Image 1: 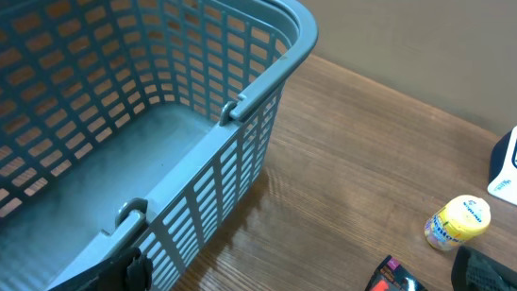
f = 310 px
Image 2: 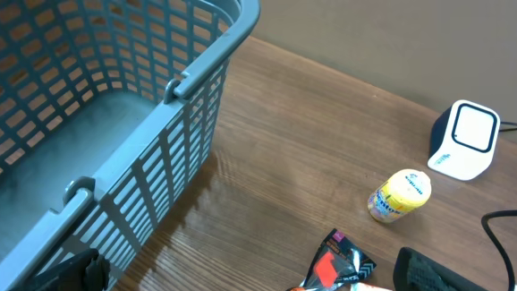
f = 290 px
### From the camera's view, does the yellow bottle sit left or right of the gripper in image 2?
right

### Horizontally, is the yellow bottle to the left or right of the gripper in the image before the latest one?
right

